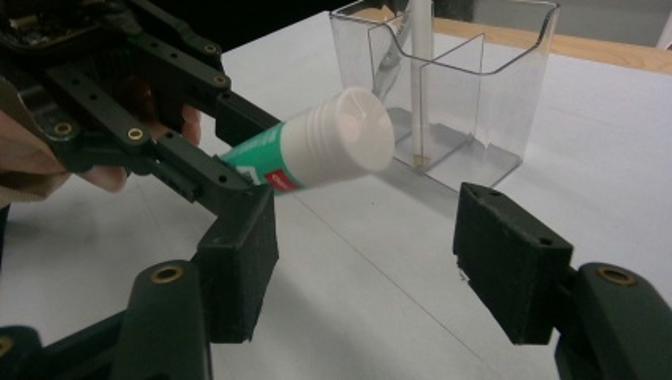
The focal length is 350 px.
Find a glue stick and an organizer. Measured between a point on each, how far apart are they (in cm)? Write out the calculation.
Glue stick: at (330, 146), depth ~ 10.1 cm
Organizer: at (479, 76), depth ~ 16.5 cm
Gap across the image ~ 8.2 cm
Depth gap = 16.5 - 10.1 = 6.4 cm
Total distance = sqrt(gap across the image**2 + depth gap**2) = sqrt(8.2**2 + 6.4**2) = 10.4 cm
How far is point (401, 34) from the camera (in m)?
0.225
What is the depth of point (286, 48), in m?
0.492
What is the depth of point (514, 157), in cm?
22.3
